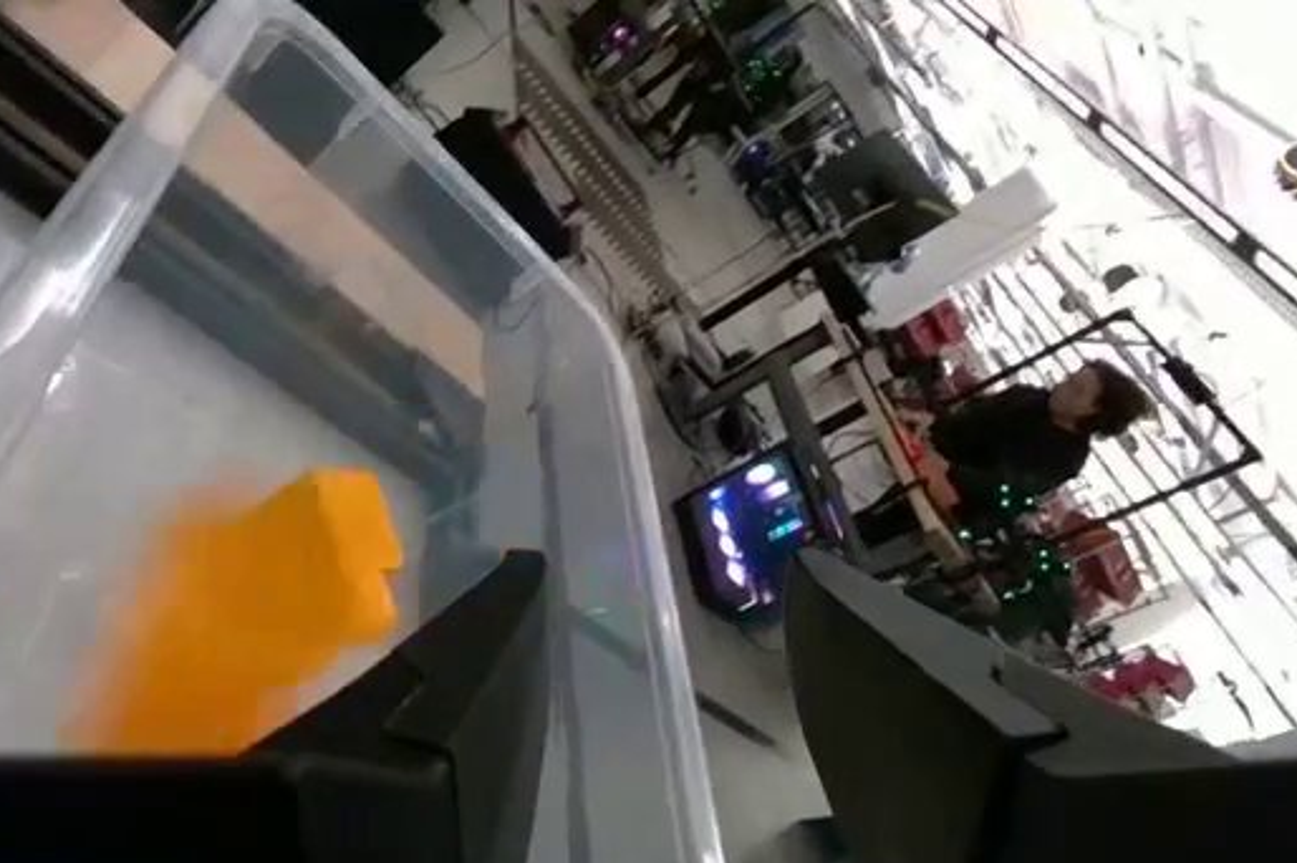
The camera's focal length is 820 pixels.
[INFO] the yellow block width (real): 7.7 cm
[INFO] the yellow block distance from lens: 28.5 cm
